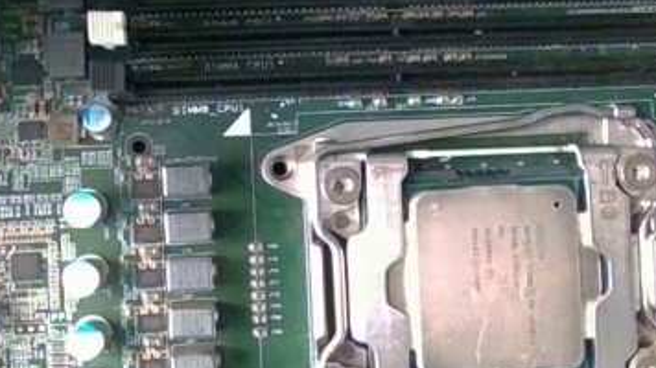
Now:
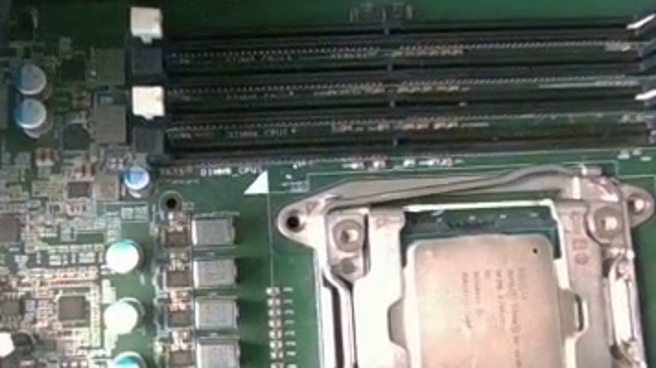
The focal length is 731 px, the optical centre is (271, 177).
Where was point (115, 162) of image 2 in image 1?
[73, 99]
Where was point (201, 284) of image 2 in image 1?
[174, 239]
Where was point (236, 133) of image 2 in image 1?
[214, 65]
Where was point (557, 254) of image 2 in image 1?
[581, 208]
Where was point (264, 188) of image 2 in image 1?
[246, 129]
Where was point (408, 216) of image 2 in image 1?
[411, 163]
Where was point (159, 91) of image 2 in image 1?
[119, 15]
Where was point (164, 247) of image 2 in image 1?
[132, 197]
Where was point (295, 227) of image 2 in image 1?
[282, 174]
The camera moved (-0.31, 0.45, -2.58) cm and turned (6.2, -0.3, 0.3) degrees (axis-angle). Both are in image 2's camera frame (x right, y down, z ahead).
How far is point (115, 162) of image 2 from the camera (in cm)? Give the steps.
Match in image 1: (73, 99)
Lens distortion: small
Corrected for the turn = (73, 99) rotated by (-6.2, 0.3, -0.3) degrees = (78, 179)
Shift in x = 78 − 115 = -37 px
Pixels from centre = 78 − 271 = -193 px
Depth = (focal length × move right − pixels from centre × move ahead) ÷ shift = (731 × (-0.31) − (-193) × (-2.58)) ÷ (-37) = (-226.61 − 497.94) ÷ (-37) = -724.55 ÷ (-37) = 19.6 cm
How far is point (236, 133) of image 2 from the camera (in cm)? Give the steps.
Match in image 1: (214, 65)
Lens distortion: small
Corrected for the turn = (214, 65) rotated by (-6.2, 0.3, -0.3) degrees = (218, 145)
Shift in x = 218 − 236 = -18 px
Pixels from centre = 218 − 271 = -53 px
Depth = (focal length × move right − pixels from centre × move ahead) ÷ shift = (731 × (-0.31) − (-53) × (-2.58)) ÷ (-18) = (-226.61 − 136.74) ÷ (-18) = -363.35 ÷ (-18) = 20.2 cm
